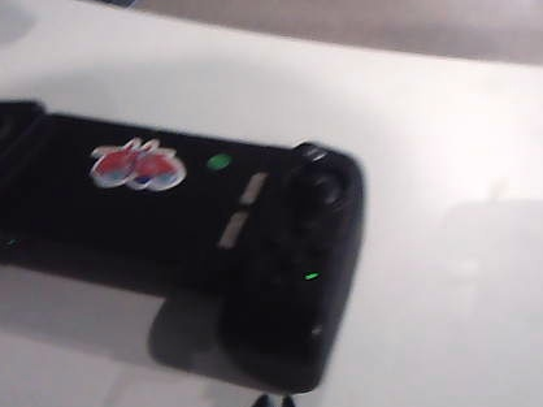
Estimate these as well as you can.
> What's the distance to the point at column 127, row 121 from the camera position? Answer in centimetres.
~35.4 centimetres
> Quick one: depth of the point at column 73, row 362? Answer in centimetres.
~25.1 centimetres
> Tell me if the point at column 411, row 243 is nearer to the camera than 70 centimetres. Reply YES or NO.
YES
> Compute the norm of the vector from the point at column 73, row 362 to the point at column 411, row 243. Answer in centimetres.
~15.1 centimetres
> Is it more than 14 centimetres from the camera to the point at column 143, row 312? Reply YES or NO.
YES
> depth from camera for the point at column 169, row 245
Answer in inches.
~9.9 inches
